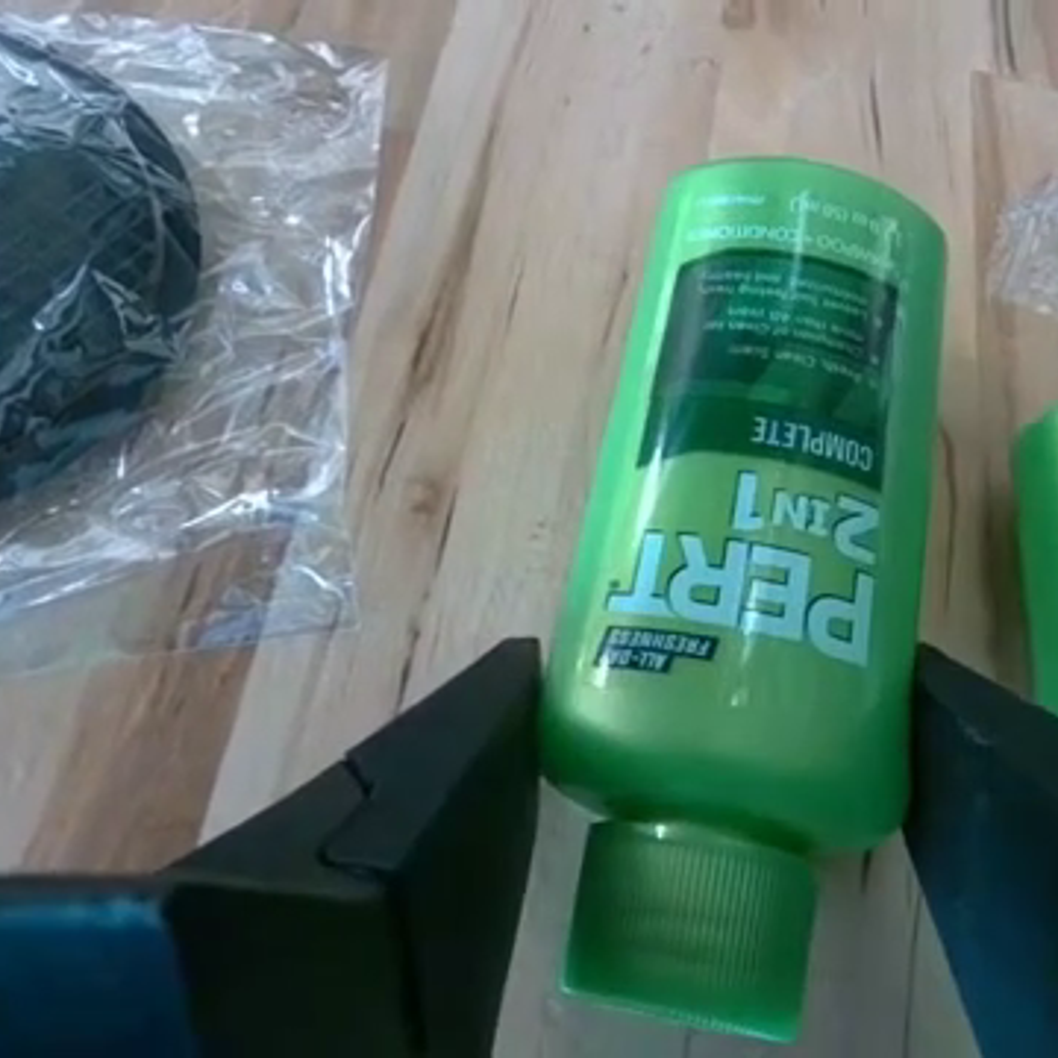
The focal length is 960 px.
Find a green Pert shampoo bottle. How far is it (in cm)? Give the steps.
Position in the image: (742, 606)
Endpoints: (571, 582), (916, 610)
Apparent size = sqrt((916 - 571)^2 + (610 - 582)^2) = 346 px
Real size ≈ 3.6 cm
Depth = focal length * real size / apparent size = 960 * 3.6 / 346 = 10.0 cm
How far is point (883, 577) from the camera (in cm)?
9.8
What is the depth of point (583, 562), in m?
0.102
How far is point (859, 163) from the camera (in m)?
0.153
